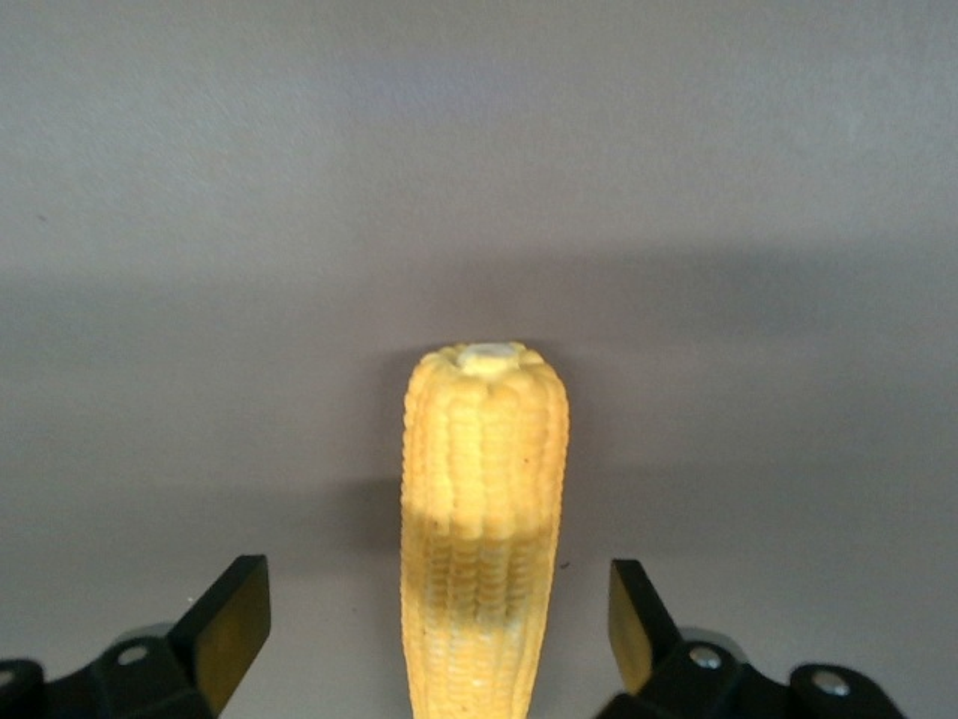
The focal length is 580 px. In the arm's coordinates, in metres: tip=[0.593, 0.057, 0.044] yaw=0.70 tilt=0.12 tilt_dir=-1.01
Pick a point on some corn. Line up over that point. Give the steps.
Corn: pixel (482, 526)
Going straight down, the gripper lands at: (445, 564)
Error right in the picture ≈ 0.010 m
Error up in the picture ≈ 0.012 m
Picture right, in the arm's axes = (cos(yaw), sin(yaw)) = (cos(0.70), sin(0.70)) = (0.765, 0.644)
Picture up, in the arm's axes = (-sin(yaw), cos(yaw)) = (-0.644, 0.765)
Move = error right × picture right + error up × picture up = 0.010 × (0.765, 0.644) + 0.012 × (-0.644, 0.765) = (0.000, 0.016) m
Goal = tip + move = (0.593, 0.057) + (0.000, 0.016) = (0.593, 0.073) m
Length of the move = √(0.000² + 0.016²) = 0.016 m
Already lined up (within 0.02 m)? 0.016 < 0.02, so yes
